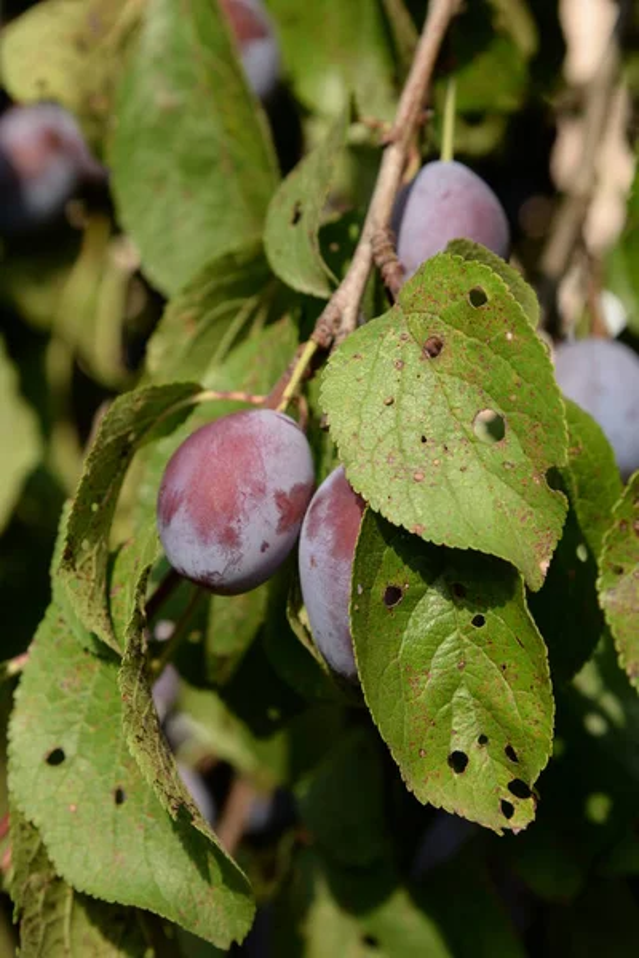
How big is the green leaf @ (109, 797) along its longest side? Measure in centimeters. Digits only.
7.1
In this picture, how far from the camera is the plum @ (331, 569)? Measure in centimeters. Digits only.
32.2
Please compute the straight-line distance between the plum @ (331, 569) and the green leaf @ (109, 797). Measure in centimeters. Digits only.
7.7
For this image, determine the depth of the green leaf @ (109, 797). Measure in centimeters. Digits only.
35.8
